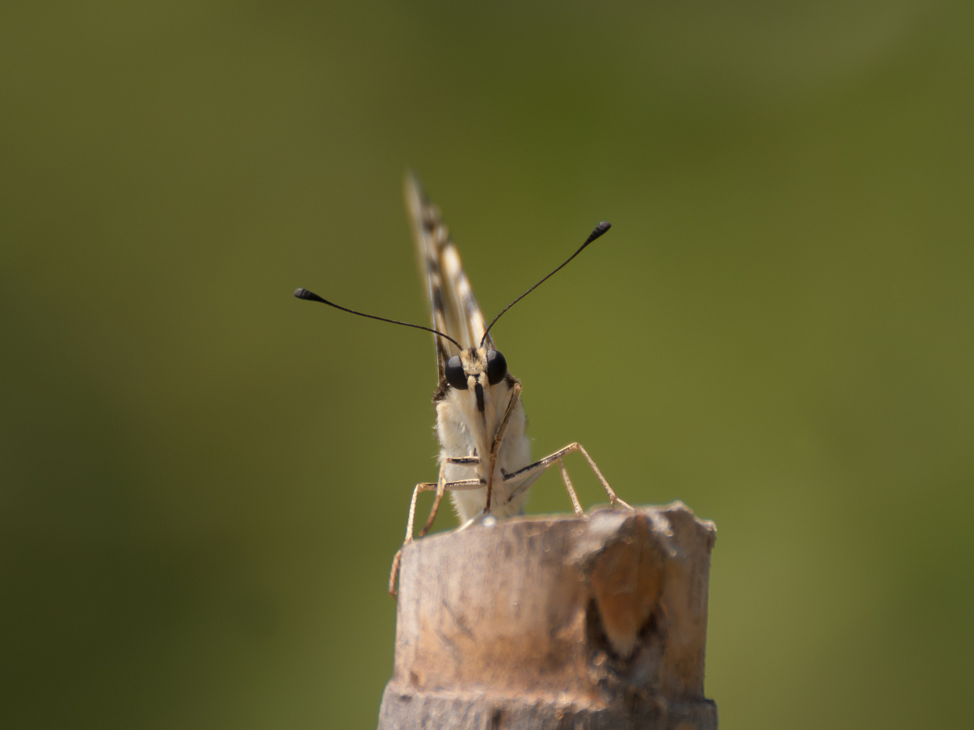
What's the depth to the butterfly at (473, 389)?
Close to 6.5 centimetres.
